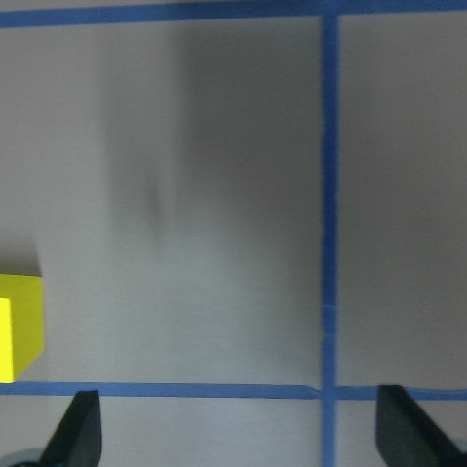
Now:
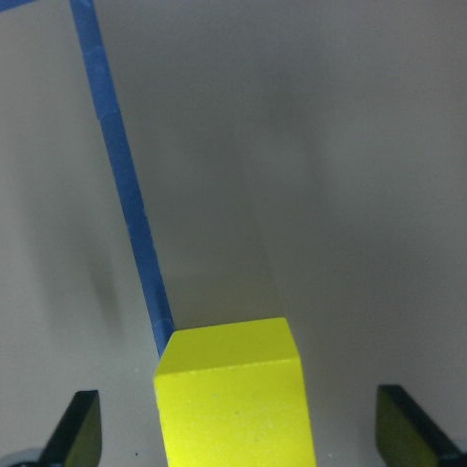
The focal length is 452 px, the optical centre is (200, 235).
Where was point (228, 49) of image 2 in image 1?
[27, 97]
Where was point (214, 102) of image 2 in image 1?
[14, 130]
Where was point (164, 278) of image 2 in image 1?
out of view
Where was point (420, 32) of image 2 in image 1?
[147, 116]
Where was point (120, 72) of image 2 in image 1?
out of view
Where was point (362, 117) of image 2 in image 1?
[104, 161]
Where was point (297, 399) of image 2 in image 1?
[3, 322]
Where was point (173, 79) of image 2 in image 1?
out of view
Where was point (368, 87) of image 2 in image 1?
[111, 142]
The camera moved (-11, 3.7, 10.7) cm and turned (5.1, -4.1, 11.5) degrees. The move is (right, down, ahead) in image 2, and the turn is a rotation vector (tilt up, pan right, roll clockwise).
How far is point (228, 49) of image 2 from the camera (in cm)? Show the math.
In image 1: (27, 97)
Lens distortion: small
Without the rotation = (27, 97) rotated by (-5.1, 4.1, -11.5) degrees = (47, 175)
Parallax in x = 47 − 228 = -181 px
Pixels from centre = 47 − 200 = -153 px
Depth = (focal length × move right − pixels from centre × move ahead) ÷ parallax = (452 × (-11) − (-153) × 10.7) ÷ (-181) = (-4972 − (-1637.1)) ÷ (-181) = -3334.9 ÷ (-181) = 18.4 cm
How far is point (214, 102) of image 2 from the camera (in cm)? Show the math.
In image 1: (14, 130)
Lens distortion: small
Without the rotation = (14, 130) rotated by (-5.1, 4.1, -11.5) degrees = (40, 208)
Parallax in x = 40 − 214 = -174 px
Pixels from centre = 40 − 200 = -160 px
Depth = (focal length × move right − pixels from centre × move ahead) ÷ parallax = (452 × (-11) − (-160) × 10.7) ÷ (-174) = (-4972 − (-1712)) ÷ (-174) = -3260 ÷ (-174) = 18.7 cm
